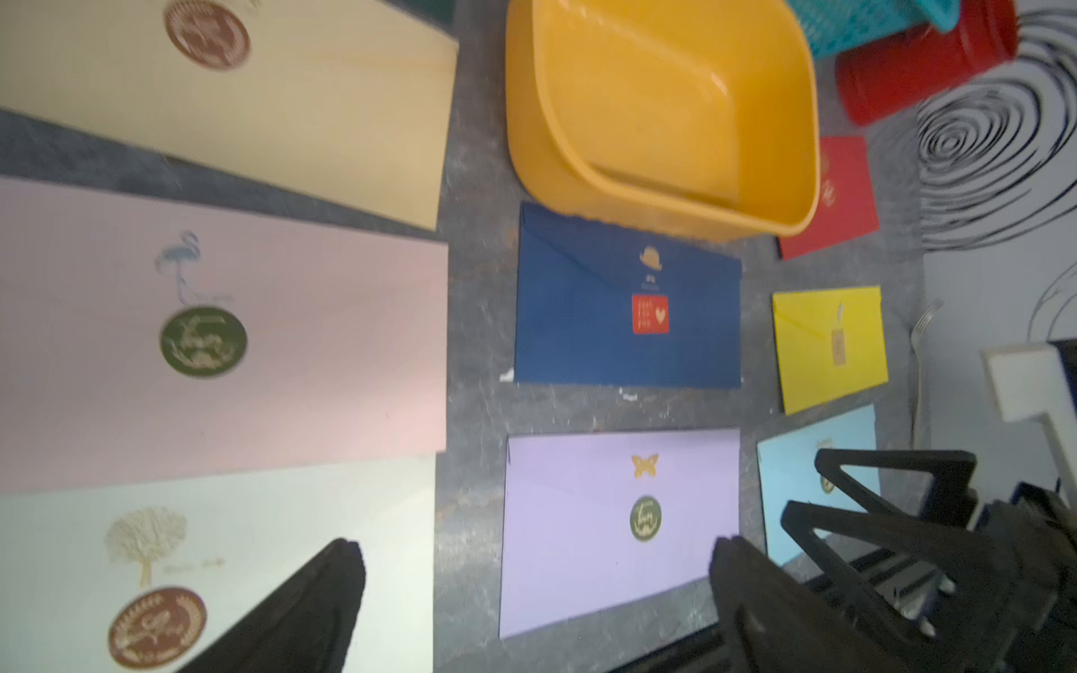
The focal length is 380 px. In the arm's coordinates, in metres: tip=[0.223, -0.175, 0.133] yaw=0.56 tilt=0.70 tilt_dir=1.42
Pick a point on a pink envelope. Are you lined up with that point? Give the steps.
Pink envelope: at (325, 349)
Going straight down, the gripper lands at: (423, 447)
Offset right in the image ~ -0.049 m
Offset up in the image ~ 0.051 m
Image right, in the arm's axes = (cos(yaw), sin(yaw)) = (cos(0.56), sin(0.56)) = (0.847, 0.531)
Image up, in the arm's axes = (-sin(yaw), cos(yaw)) = (-0.531, 0.847)
Move = offset right * image right + offset up * image up = -0.049 * (0.847, 0.531) + 0.051 * (-0.531, 0.847) = (-0.069, 0.017) m
Target = tip + move = (0.223, -0.175) + (-0.069, 0.017) = (0.154, -0.158) m
Distance to move = sqrt((-0.069)**2 + 0.017**2) = 0.071 m
Lined up (within 0.02 m)? 0.071 >= 0.02, so no
